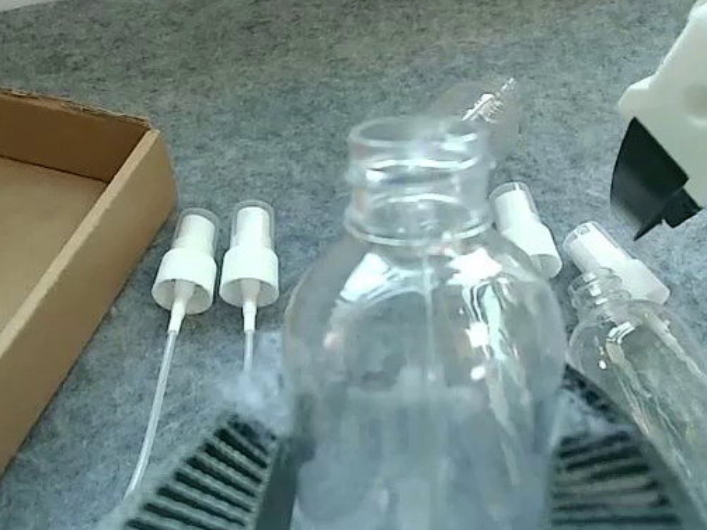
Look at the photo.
Q1. Quick one: point (91, 335) or point (202, 502), which is farther out from the camera?
A1. point (91, 335)

Q2. Could you work out the distance between point (652, 419) and point (91, 335)? Give it in millimetres.
A2. 209

Q3. Of the two, point (551, 10) and point (652, 419), which one is farther back?
A3. point (551, 10)

Q4. Am I right that point (609, 142) is closer to the camera than point (647, 132), or not?
A4. no

